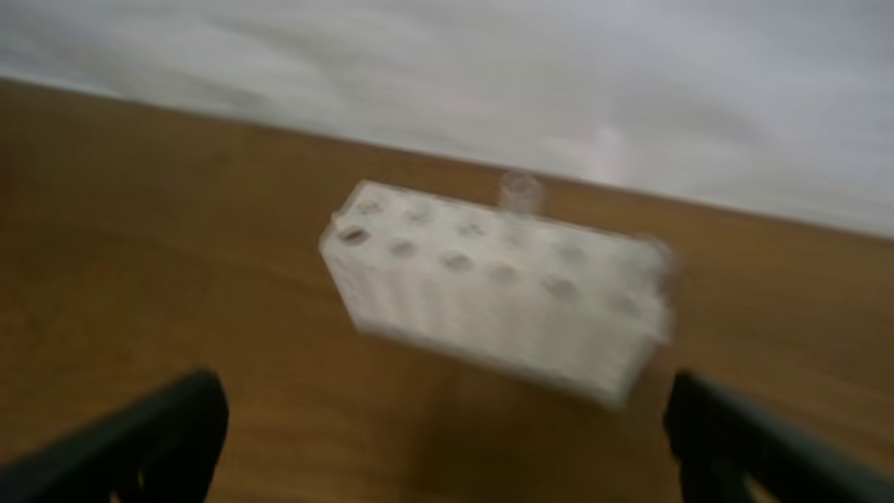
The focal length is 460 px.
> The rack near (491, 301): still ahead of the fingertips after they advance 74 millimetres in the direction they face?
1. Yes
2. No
1.
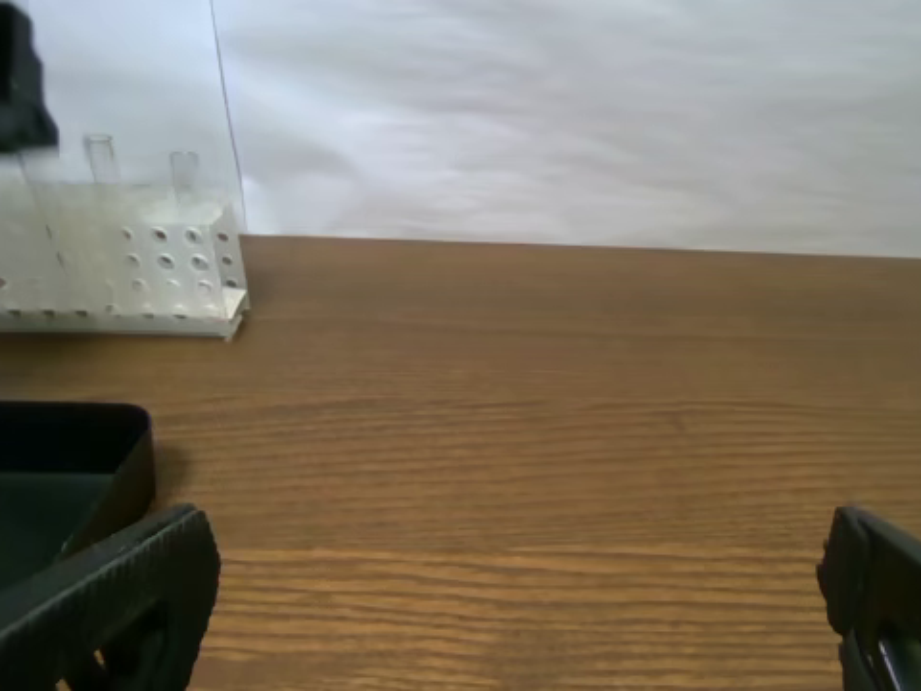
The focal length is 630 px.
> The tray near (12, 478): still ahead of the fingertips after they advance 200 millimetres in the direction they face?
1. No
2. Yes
1.
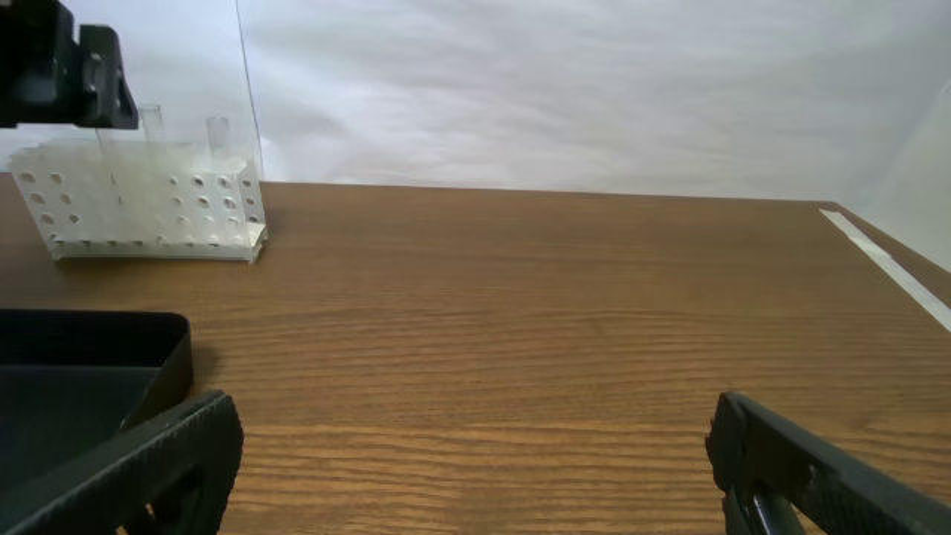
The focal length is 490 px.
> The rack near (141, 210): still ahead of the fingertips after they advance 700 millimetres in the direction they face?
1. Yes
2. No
2.
